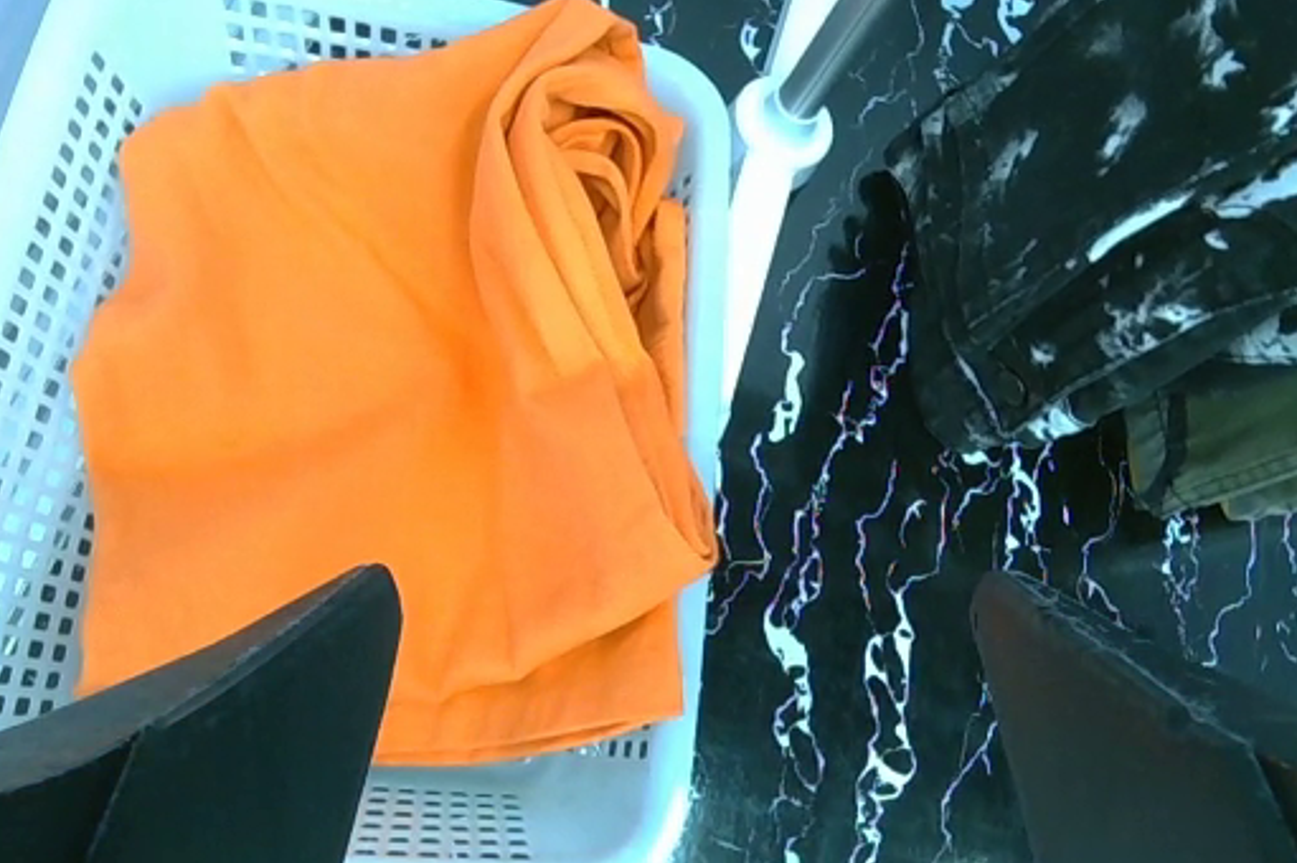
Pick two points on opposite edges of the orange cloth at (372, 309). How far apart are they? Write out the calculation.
True size ≈ 28.6 cm
Edges: (351, 62), (411, 763)
Apparent size = √((411 − 351)² + (763 − 62)²) = 704 px
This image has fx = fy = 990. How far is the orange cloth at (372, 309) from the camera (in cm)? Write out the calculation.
Distance from the camera = focal length × true size / apparent size = 990 × 28.6 / 704 = 40.2 cm
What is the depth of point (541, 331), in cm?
36.6
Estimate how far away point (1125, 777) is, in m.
0.099
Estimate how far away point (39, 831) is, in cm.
6.5
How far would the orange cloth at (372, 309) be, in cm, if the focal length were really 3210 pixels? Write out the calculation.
Distance from the camera = focal length × true size / apparent size = 3210 × 28.6 / 704 = 130.4 cm
